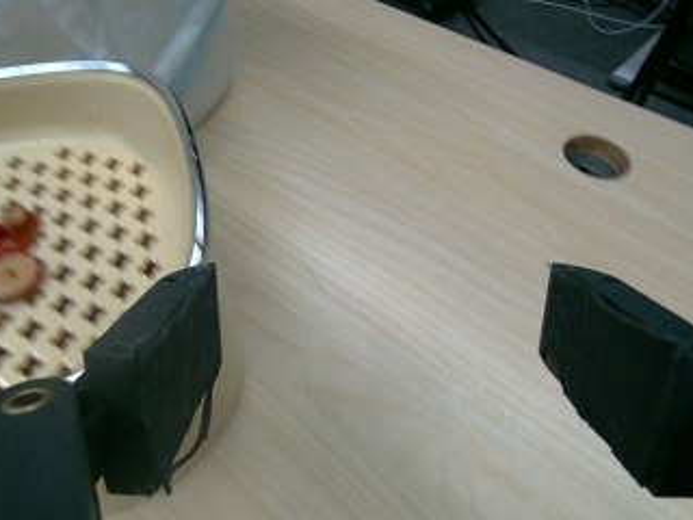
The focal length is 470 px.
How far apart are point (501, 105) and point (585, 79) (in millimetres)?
1359

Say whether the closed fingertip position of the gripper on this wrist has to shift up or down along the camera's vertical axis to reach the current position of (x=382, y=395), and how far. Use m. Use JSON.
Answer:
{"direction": "down", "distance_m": 0.063}

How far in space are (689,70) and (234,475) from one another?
1.029m

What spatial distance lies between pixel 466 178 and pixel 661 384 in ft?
0.932

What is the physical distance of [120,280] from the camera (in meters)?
0.156

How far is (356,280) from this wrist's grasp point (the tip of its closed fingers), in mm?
170

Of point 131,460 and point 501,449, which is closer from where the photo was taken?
point 131,460

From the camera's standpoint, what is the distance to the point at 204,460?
0.723 feet

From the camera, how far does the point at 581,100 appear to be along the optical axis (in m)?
0.399

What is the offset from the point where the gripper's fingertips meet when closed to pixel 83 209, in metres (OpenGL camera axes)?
(-0.105, 0.025, -0.060)

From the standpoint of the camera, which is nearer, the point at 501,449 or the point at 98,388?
the point at 98,388

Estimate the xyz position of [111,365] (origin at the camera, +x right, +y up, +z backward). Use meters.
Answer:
(-0.031, -0.014, -0.062)

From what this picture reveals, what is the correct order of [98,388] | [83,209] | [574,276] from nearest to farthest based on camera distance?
[98,388], [574,276], [83,209]

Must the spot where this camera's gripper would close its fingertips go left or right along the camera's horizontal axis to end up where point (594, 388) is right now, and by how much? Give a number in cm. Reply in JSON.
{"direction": "right", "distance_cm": 3.6}

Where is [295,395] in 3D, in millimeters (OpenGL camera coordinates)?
(-26, -69, -240)

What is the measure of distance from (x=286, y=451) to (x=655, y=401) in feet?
0.612

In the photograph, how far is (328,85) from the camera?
15.64 inches

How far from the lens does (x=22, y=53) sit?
230 millimetres

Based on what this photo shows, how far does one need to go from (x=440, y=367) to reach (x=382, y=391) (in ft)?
0.113

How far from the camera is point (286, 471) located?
21.9 cm

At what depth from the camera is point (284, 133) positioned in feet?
1.178

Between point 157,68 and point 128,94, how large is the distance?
102 mm

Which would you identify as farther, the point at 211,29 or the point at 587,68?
the point at 587,68

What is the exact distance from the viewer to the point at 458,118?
37.8cm

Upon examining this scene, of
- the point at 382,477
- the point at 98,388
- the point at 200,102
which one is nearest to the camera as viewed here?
the point at 98,388

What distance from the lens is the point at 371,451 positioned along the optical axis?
0.740ft

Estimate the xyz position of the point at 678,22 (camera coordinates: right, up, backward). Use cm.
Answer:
(62.8, 44.9, -89.3)
